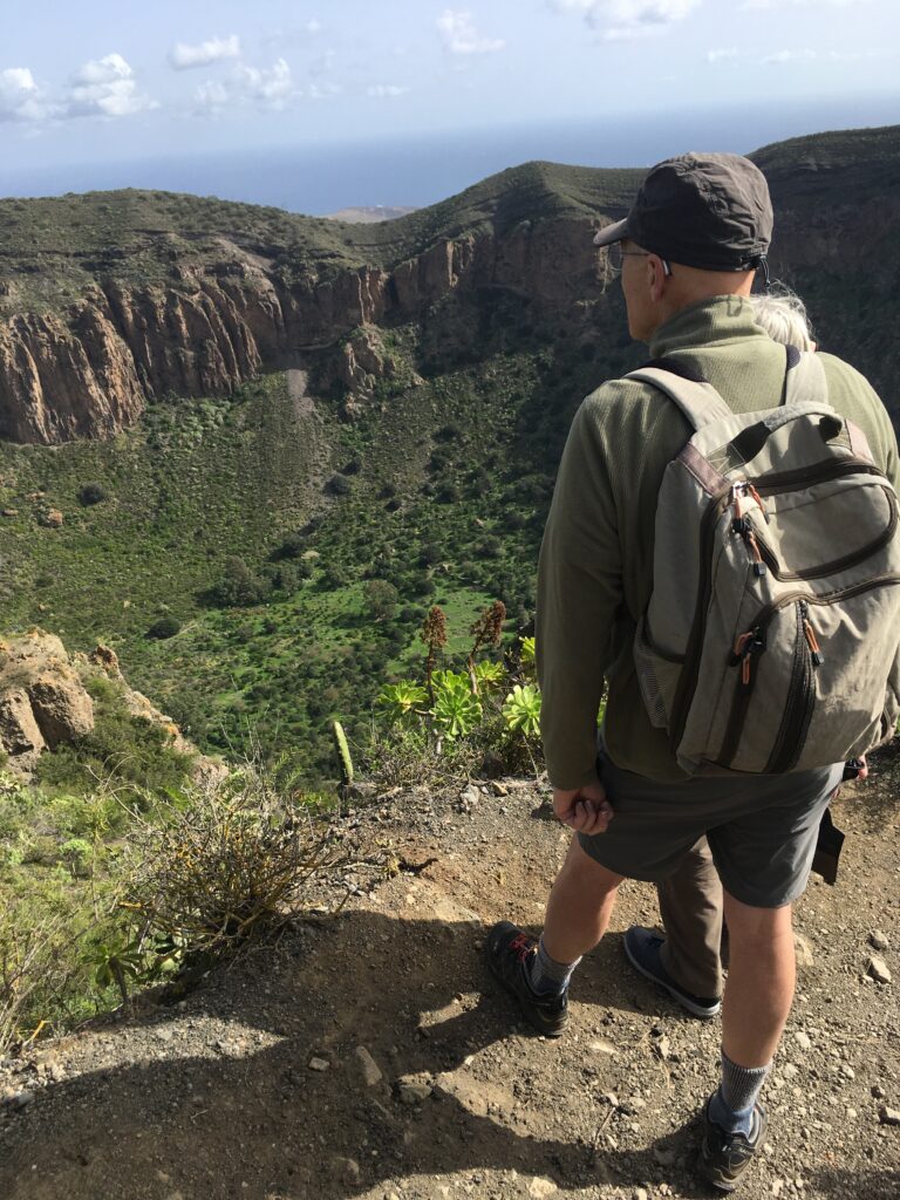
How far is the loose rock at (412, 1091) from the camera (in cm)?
189.1
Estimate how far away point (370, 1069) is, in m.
1.921
